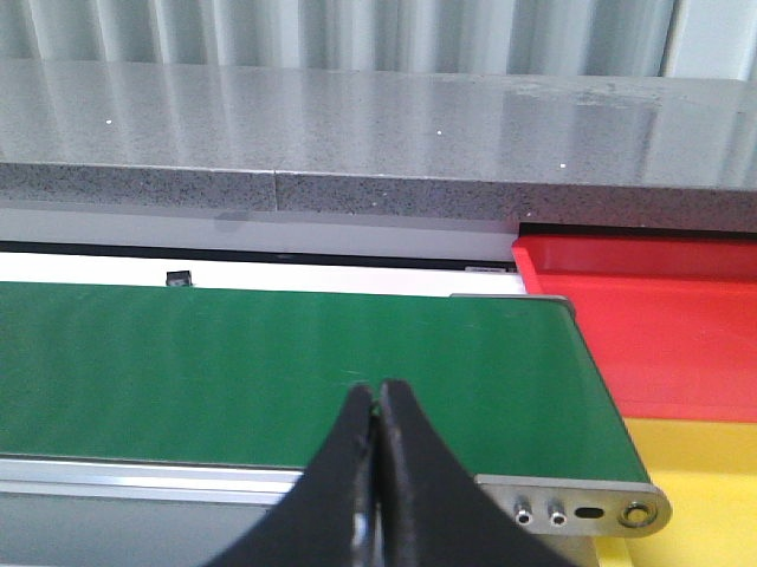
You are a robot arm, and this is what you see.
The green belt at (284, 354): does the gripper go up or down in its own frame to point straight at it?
Down.

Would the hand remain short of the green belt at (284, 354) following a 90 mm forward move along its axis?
Yes.

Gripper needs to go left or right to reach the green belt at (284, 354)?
Left.

